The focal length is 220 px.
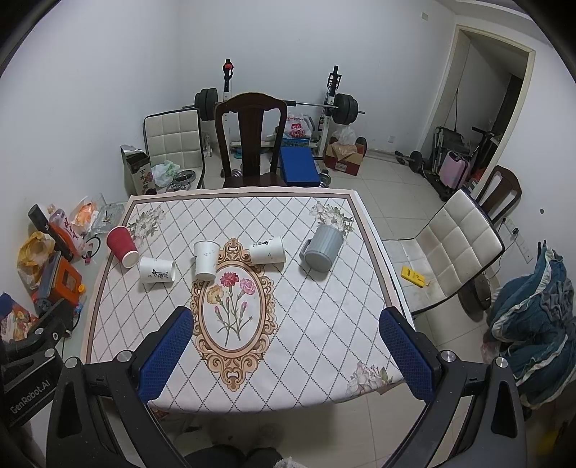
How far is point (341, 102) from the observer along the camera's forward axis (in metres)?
1.732

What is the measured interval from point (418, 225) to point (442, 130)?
1584mm

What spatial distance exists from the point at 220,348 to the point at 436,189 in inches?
116.95

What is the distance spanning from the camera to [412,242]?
1.111m

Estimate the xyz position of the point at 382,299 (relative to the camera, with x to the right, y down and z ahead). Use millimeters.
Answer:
(270, 153, 563)

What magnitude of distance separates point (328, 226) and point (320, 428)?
1.021 metres

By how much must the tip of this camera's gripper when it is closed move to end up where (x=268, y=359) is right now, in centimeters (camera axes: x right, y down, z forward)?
(-4.1, 22.1, 31.6)

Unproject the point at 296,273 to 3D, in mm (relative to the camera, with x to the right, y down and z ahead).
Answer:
(28, 78, 593)

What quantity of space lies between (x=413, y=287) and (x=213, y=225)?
36.43 inches

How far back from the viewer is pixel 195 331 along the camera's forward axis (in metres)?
0.465

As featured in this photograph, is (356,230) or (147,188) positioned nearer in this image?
(356,230)

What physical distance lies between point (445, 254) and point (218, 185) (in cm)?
185.8

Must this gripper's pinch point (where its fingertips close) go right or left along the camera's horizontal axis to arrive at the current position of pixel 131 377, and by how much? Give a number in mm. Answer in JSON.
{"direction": "left", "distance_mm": 58}

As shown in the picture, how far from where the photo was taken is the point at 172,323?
0.089 meters

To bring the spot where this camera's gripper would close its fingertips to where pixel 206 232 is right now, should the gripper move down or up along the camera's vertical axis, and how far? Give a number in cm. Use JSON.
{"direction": "up", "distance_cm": 7.4}

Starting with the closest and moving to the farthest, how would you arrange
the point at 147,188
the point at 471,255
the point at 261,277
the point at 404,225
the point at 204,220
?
the point at 261,277, the point at 204,220, the point at 471,255, the point at 147,188, the point at 404,225

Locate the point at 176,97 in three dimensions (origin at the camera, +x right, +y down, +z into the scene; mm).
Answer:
(-1042, -1398, 1575)

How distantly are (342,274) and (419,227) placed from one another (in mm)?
1690

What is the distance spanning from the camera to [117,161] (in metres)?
0.897

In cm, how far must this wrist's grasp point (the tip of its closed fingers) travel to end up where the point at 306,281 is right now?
45.8

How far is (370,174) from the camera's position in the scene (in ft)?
7.570

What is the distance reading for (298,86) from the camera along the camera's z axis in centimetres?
184.3

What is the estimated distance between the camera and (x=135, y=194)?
1113mm

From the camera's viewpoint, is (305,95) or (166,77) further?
(305,95)

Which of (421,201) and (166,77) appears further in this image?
(421,201)

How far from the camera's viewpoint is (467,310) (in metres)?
1.292

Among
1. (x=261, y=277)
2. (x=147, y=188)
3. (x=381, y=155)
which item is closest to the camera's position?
(x=261, y=277)
